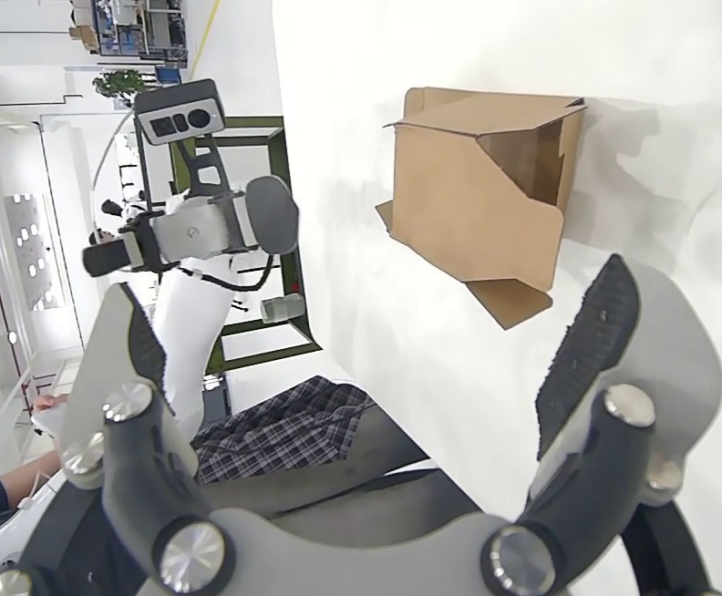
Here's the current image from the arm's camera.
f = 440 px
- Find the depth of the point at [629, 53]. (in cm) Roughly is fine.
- ~20 centimeters
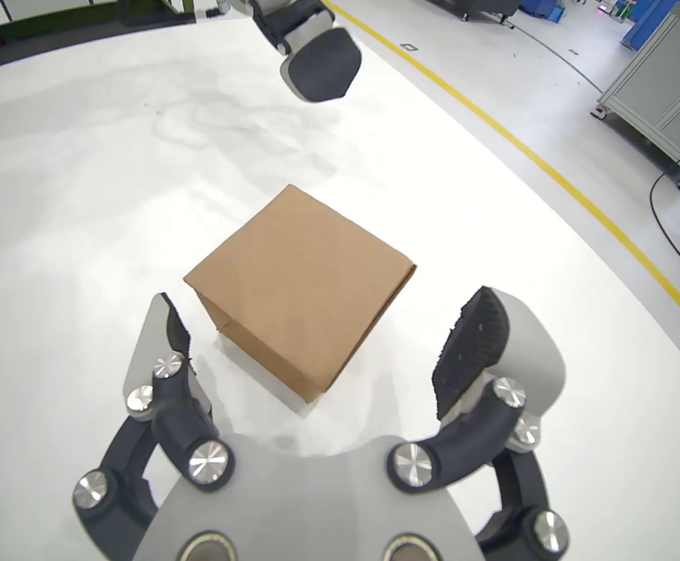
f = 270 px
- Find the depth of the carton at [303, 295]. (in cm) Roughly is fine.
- ~13 centimeters
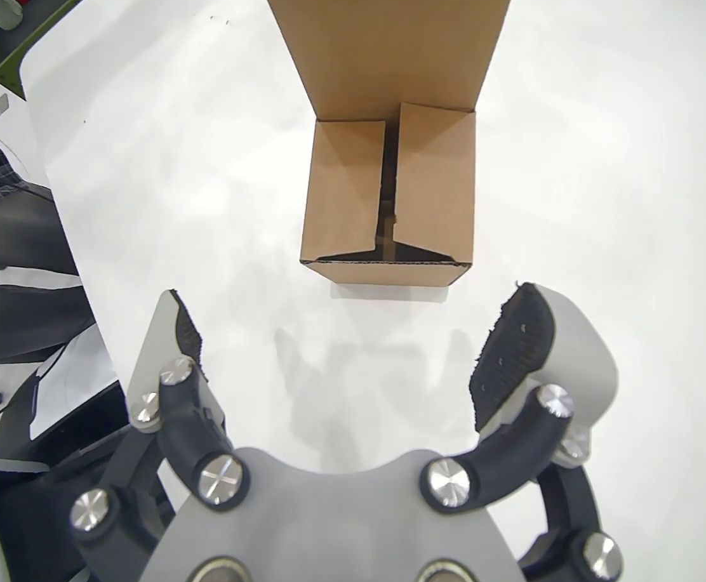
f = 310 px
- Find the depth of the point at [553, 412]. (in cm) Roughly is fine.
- ~7 centimeters
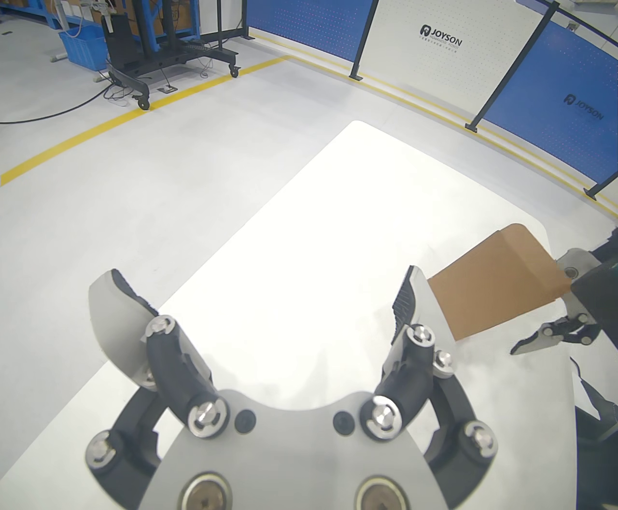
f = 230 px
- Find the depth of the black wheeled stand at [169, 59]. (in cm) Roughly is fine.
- ~175 centimeters
